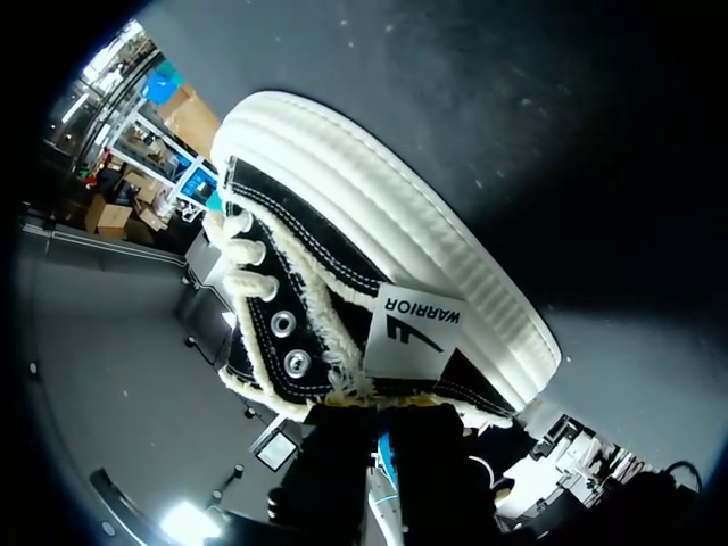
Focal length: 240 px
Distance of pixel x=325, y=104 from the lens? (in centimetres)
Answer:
About 7.3 centimetres.
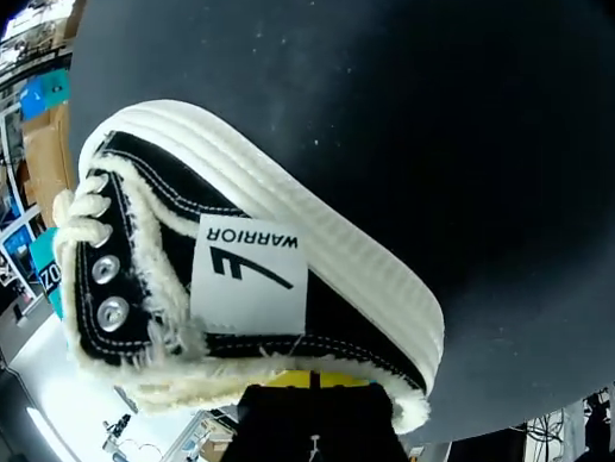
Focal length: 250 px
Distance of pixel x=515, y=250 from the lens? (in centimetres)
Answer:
About 7.4 centimetres.
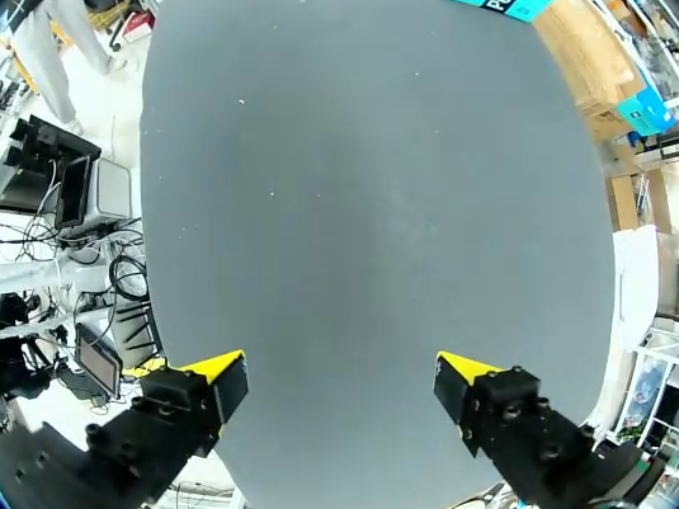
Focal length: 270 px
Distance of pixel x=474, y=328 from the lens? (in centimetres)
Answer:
About 25.9 centimetres.
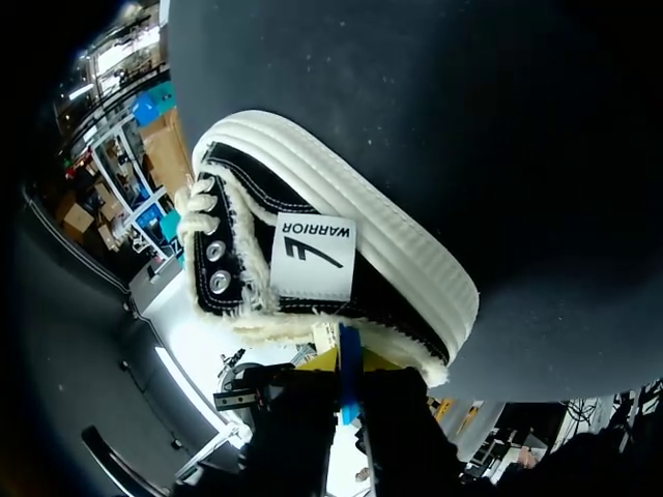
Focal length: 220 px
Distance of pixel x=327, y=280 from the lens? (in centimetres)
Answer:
About 8.9 centimetres.
